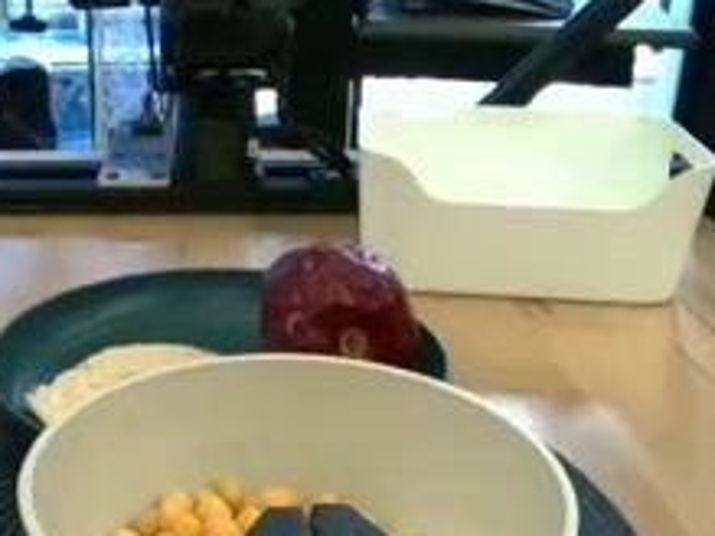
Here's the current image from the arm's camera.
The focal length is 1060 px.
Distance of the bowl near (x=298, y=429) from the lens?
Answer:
14.1 inches
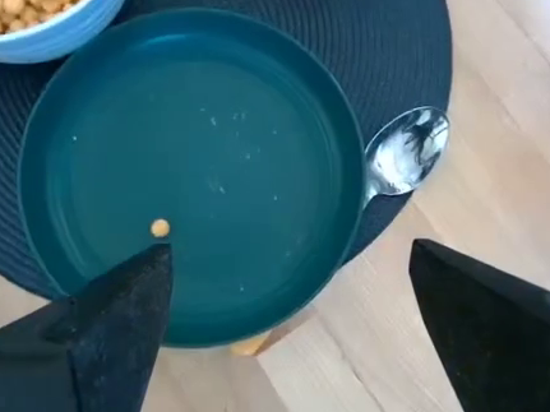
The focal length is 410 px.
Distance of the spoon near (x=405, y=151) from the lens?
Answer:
10.3 inches
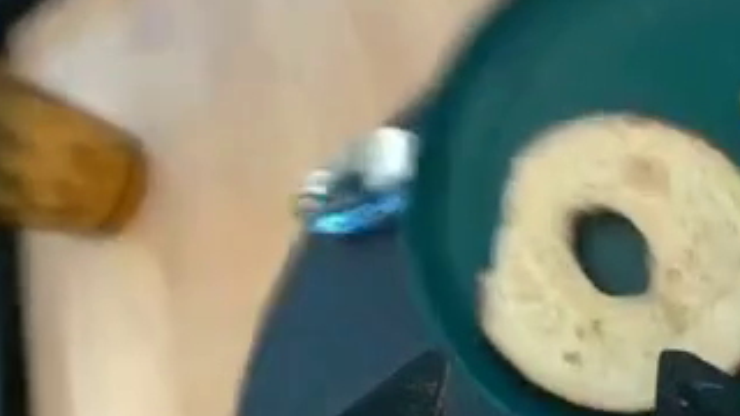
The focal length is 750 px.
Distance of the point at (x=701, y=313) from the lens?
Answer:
9.0 inches
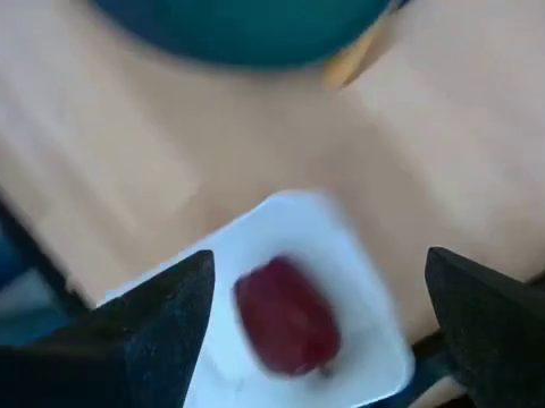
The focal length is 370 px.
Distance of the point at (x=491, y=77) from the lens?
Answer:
9.2 inches
